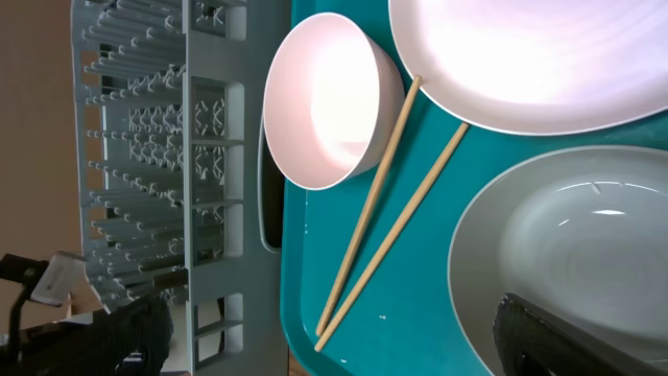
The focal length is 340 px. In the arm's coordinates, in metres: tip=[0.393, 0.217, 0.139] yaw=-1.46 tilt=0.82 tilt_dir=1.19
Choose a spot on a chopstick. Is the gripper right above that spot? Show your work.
Chopstick: at (409, 209)
Where the gripper would land: (472, 245)
Gap right in the picture ≈ -0.058 m
Gap up in the picture ≈ 0.009 m
Picture right, in the arm's axes = (cos(yaw), sin(yaw)) = (cos(-1.46), sin(-1.46)) = (0.111, -0.994)
Picture up, in the arm's axes = (-sin(yaw), cos(yaw)) = (0.994, 0.111)
Move = gap right · picture right + gap up · picture up = -0.058 · (0.111, -0.994) + 0.009 · (0.994, 0.111) = (0.003, 0.059) m
Target = tip + move = (0.393, 0.217) + (0.003, 0.059) = (0.396, 0.276) m
Length of the move = √(0.003² + 0.059²) = 0.059 m
Lined up (within 0.02 m)? 0.059 ≥ 0.02, so no
